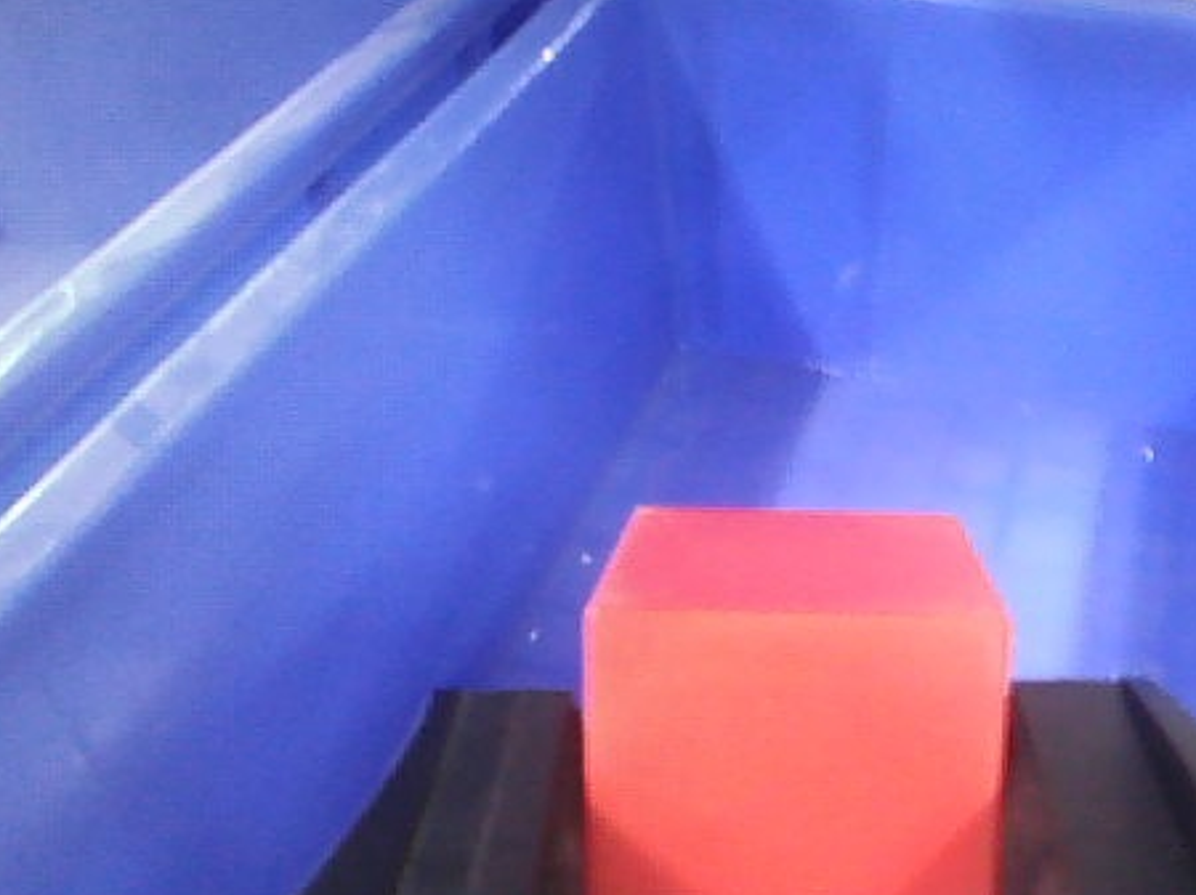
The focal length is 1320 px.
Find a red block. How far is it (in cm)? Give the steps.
Location: (801, 667)
Edge pixels: (585, 748), (1000, 757)
Apparent span = sqrt((1000 - 585)^2 + (757 - 748)^2) = 415 px
Physical span ≈ 3.4 cm
Distance = focal length * physical span / apparent span = 1320 * 3.4 / 415 = 10.8 cm
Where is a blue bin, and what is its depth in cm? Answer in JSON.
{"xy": [163, 83], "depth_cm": 55.1}
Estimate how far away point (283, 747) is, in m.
0.325
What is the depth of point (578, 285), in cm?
45.1
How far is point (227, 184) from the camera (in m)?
0.346
